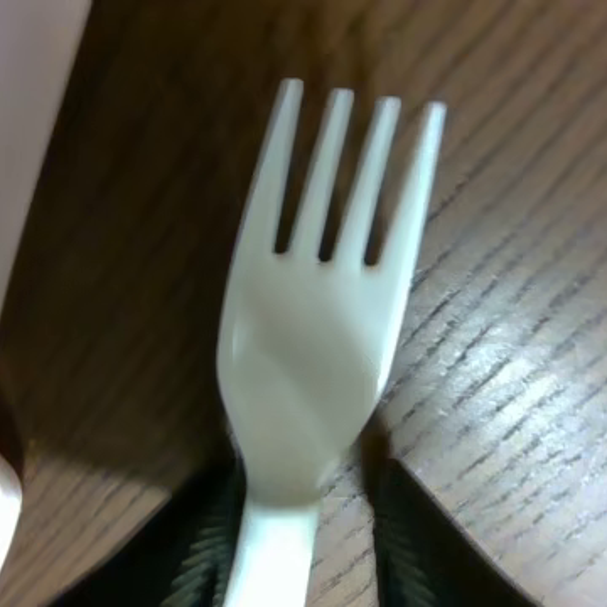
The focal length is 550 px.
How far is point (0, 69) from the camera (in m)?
0.07
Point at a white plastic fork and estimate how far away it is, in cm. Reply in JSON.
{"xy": [312, 314], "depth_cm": 7.9}
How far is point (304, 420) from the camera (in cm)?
8.5
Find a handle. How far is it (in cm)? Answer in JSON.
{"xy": [275, 547], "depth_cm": 9.4}
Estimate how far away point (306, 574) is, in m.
0.10
